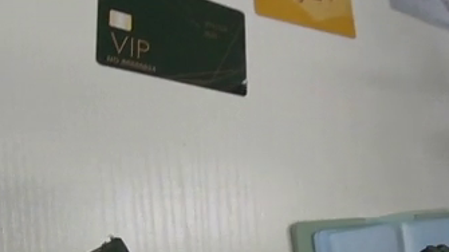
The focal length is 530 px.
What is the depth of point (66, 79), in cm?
23.9
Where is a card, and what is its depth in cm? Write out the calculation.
Pixel: (161, 31)
Edge pixels: (98, 14), (244, 47)
Size in pixels = sqrt((244 - 98)^2 + (47 - 14)^2) = 150 px
Physical size: about 8.2 cm
Depth = focal length * physical size / size in pixels = 530 * 8.2 / 150 = 29.0 cm
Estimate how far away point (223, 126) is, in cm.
28.6
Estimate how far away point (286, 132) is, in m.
0.313
